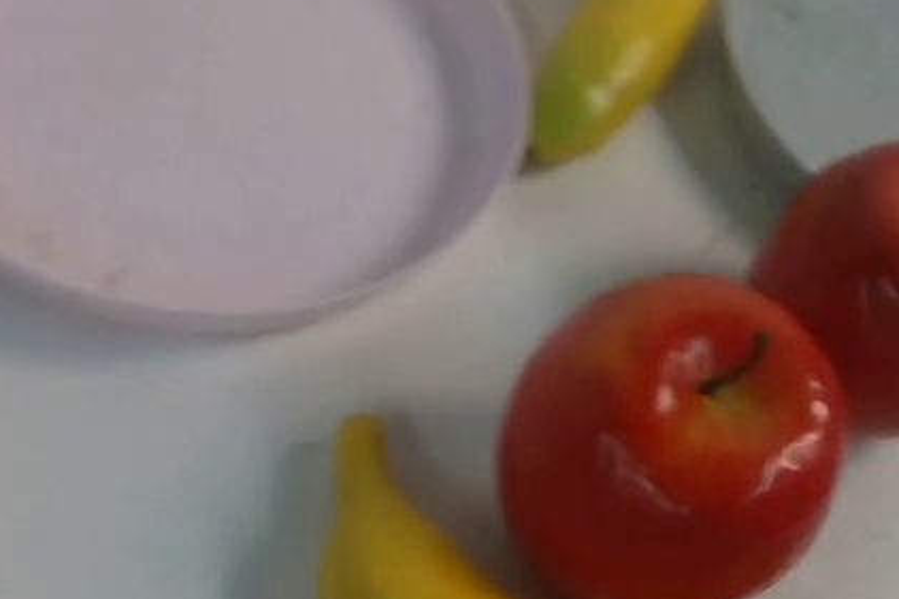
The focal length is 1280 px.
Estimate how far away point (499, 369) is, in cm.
35.3
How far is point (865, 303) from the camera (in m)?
0.322
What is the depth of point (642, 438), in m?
0.270
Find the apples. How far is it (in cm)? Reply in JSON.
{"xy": [672, 446], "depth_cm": 27.0}
